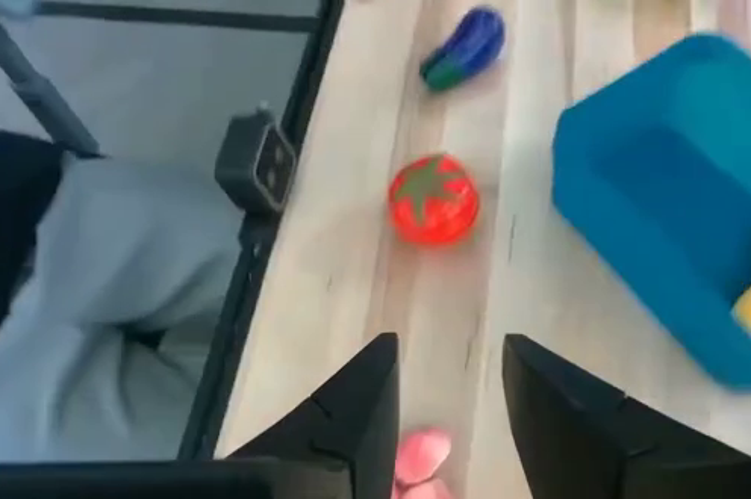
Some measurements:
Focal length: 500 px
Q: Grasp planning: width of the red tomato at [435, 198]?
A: 5.1 centimeters
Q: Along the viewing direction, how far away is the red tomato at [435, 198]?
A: 27.6 centimeters
